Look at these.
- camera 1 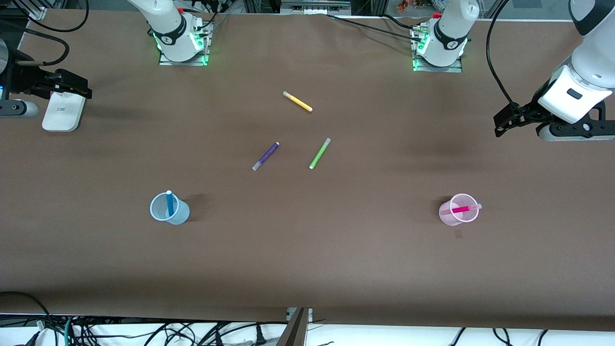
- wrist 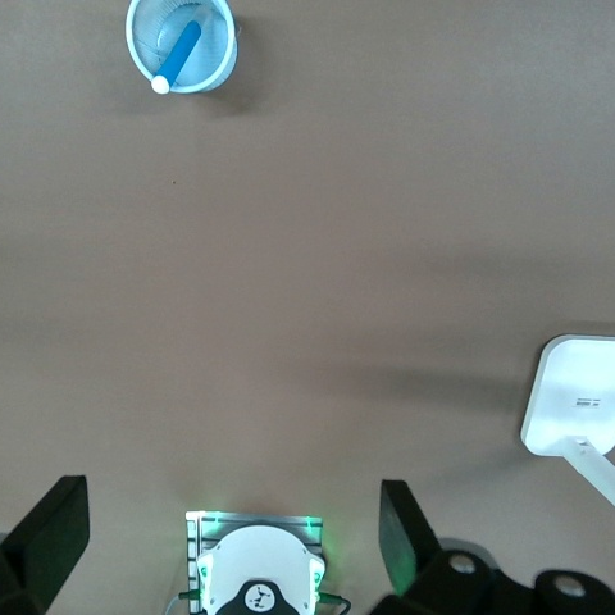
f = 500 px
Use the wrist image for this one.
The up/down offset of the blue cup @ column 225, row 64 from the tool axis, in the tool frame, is 24 cm up.
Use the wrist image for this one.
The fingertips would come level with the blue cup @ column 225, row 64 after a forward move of 28 cm.
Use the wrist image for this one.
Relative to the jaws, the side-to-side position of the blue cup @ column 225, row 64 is 3 cm left.
